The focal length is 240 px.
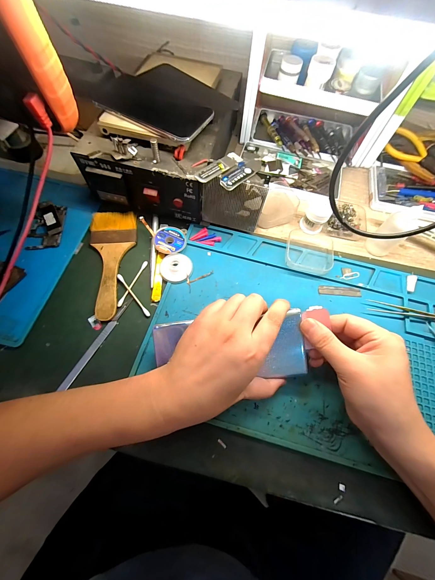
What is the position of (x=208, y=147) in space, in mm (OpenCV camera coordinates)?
(-11, -183, 303)

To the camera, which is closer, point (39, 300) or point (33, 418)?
point (33, 418)

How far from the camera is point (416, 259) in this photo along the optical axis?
35.2cm

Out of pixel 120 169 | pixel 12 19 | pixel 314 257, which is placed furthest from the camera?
pixel 314 257

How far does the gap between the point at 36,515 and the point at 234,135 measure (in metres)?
1.167

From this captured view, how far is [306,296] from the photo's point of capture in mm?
313

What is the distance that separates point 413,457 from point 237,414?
14.8 centimetres

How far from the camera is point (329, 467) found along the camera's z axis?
237 mm

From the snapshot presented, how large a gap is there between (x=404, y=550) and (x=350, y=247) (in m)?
1.029

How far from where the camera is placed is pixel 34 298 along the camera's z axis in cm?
29.2

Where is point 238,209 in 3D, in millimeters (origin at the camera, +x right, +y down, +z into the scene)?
(28, -109, 319)

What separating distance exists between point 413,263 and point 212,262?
0.975ft

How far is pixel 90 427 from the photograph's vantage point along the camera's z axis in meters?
0.186

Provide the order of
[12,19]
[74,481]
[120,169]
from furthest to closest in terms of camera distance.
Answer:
[74,481] > [120,169] > [12,19]

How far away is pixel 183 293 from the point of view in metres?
0.307

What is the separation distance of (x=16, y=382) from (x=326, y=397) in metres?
0.339

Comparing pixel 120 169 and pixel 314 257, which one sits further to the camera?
pixel 314 257

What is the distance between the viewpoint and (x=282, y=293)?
0.313 m

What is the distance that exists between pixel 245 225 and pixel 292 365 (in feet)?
0.651

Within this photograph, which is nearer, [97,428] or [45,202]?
[97,428]

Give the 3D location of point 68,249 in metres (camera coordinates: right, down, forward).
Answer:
(-0.205, -0.055, 0.324)

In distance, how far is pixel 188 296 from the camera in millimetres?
306

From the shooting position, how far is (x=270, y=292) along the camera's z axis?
1.027 ft
